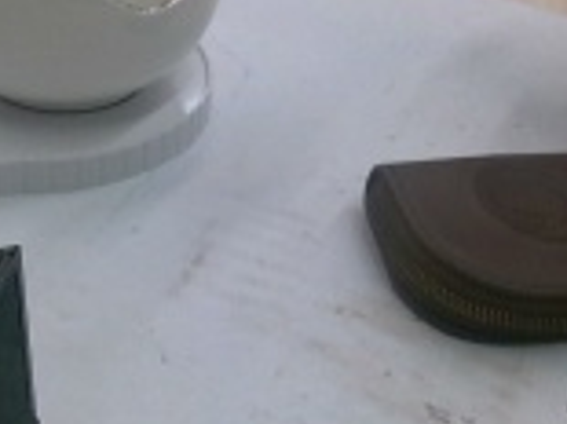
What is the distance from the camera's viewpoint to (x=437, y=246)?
0.915 ft

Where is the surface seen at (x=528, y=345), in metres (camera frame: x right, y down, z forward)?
(0.087, 0.048, 0.285)

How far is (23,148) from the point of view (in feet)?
0.998

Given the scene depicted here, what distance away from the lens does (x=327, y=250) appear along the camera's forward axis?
1.016ft

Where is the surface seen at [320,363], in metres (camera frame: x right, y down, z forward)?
(0.012, 0.050, 0.259)

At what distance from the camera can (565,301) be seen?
271 mm

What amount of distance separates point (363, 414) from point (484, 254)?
0.241 ft

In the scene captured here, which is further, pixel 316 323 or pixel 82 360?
pixel 316 323

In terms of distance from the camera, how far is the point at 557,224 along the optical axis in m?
0.298

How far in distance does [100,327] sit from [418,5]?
0.359 meters

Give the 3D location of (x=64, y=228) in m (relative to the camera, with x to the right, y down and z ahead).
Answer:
(-0.082, 0.006, 0.292)

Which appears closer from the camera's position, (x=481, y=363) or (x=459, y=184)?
(x=481, y=363)

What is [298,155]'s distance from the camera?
1.193 ft

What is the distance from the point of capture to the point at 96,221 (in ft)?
0.982

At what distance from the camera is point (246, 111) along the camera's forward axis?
0.388m

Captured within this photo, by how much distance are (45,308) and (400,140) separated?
0.663ft

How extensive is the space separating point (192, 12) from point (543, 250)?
0.519 feet

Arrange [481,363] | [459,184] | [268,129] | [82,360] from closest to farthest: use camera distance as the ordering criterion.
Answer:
[82,360] < [481,363] < [459,184] < [268,129]

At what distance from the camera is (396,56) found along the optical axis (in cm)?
46.8

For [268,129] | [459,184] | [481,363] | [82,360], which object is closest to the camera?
[82,360]

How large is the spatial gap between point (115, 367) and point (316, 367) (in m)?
0.065

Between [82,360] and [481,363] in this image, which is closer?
[82,360]

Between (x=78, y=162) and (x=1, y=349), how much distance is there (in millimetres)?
224
